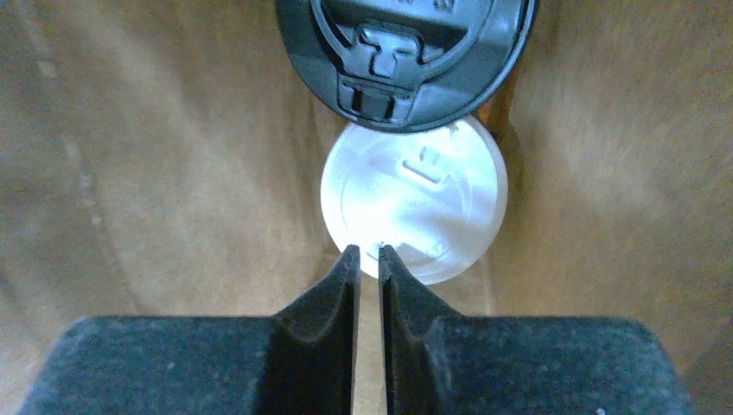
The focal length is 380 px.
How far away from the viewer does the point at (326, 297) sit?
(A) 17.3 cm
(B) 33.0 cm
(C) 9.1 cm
C
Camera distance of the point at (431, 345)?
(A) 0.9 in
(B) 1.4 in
B
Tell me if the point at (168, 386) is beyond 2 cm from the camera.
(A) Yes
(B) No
A
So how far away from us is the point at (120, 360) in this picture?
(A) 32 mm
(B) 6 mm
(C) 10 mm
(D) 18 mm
A
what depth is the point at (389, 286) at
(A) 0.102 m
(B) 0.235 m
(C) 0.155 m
A
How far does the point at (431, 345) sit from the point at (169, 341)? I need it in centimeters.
2.4 cm
